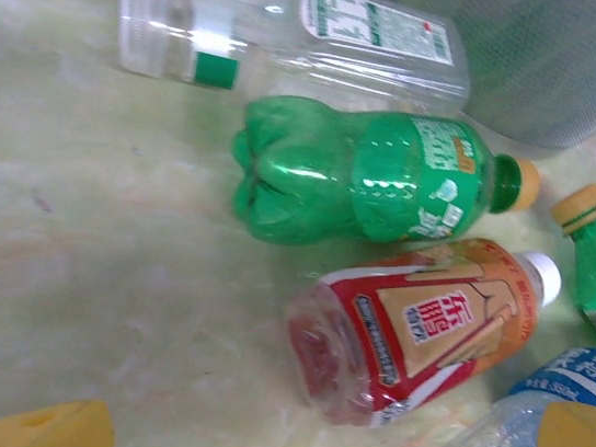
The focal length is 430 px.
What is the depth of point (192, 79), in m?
0.20
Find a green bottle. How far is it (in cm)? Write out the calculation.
Position in the image: (376, 176)
Opposite edges: (386, 112), (386, 241)
Apparent size = 241 − 112 = 129 px
Actual size ≈ 5.6 cm
Distance = focal length × actual size / apparent size = 430 × 5.6 / 129 = 18.7 cm
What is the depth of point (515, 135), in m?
0.28
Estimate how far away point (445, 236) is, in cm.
20.5
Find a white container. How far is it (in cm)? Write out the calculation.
Position in the image: (360, 48)
Opposite edges: (119, 36), (464, 61)
Apparent size = √((464 − 119)² + (61 − 36)²) = 346 px
Actual size ≈ 16.0 cm
Distance = focal length × actual size / apparent size = 430 × 16.0 / 346 = 19.9 cm
